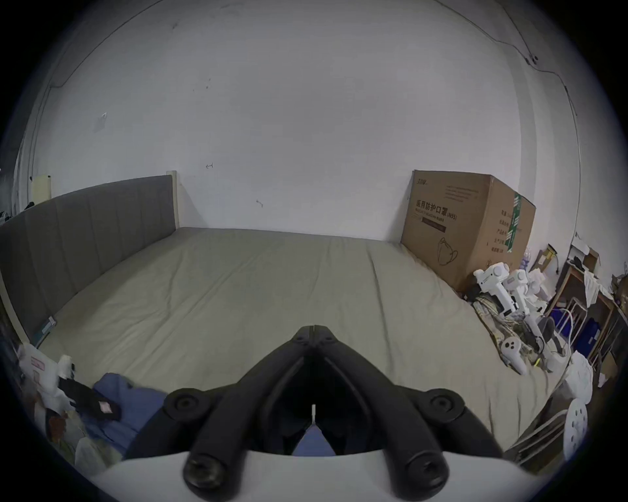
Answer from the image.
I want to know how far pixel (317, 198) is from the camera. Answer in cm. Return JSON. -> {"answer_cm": 105.2}
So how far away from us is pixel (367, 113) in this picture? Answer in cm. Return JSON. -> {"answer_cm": 86.1}
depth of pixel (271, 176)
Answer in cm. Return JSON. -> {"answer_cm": 99.2}
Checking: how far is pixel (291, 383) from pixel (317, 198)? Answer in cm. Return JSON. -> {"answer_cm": 105.5}
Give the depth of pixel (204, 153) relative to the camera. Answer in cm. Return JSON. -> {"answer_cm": 90.1}
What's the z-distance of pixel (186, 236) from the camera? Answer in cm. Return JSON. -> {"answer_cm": 87.9}
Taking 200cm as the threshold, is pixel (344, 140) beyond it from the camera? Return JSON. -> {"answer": false}
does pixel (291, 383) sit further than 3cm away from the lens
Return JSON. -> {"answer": true}
